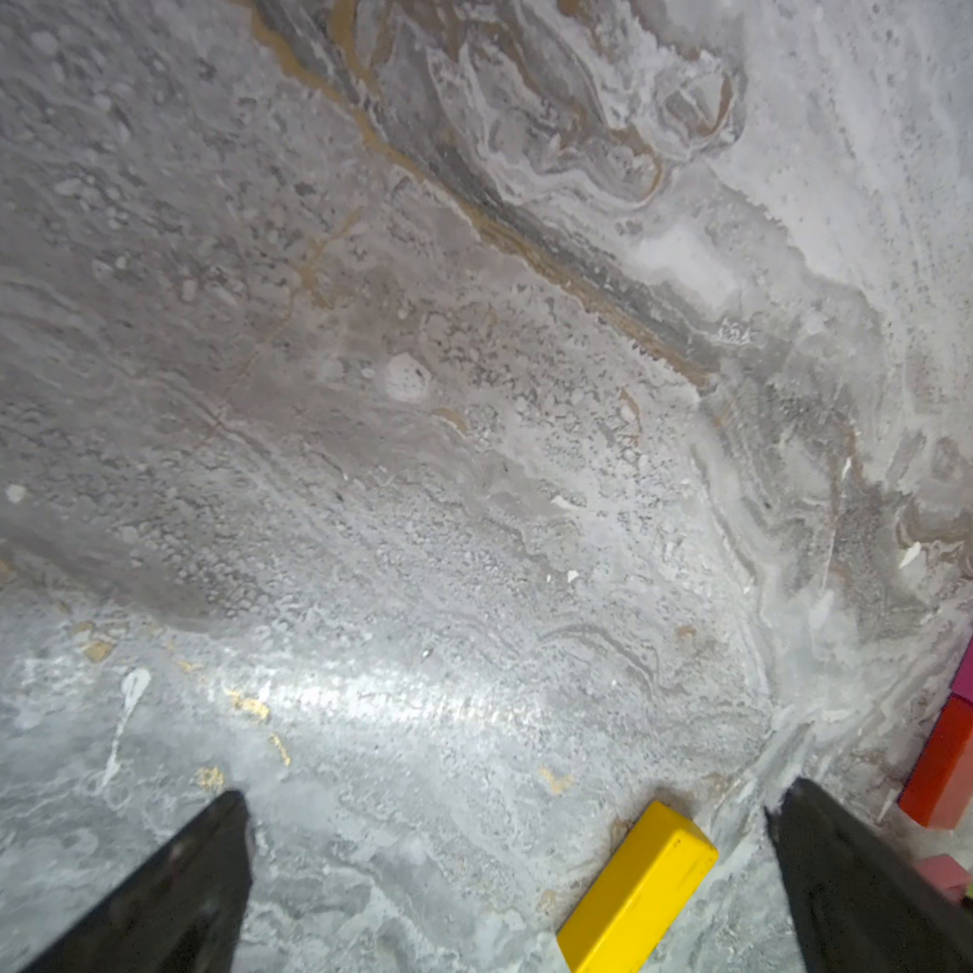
<question>How much lateral travel brings the tool tip in line with the red block at (965, 738)?
a: 212 millimeters left
b: 212 millimeters right</question>
<answer>b</answer>
<question>What two moves in the plane perpendicular to the gripper's axis would put the TCP in line with the yellow block at (652, 876)?
a: 46 millimeters left / 104 millimeters up
b: 46 millimeters right / 104 millimeters down
c: 46 millimeters right / 104 millimeters up
d: 46 millimeters left / 104 millimeters down</question>
<answer>b</answer>
<question>If we only count the gripper's forward direction, how far is the yellow block at (652, 876) from the fingertips?
a: 91 millimeters
b: 49 millimeters</question>
<answer>b</answer>
<question>Let me know the depth of the red block at (965, 738).
a: 257 millimeters
b: 506 millimeters
c: 997 millimeters</question>
<answer>a</answer>
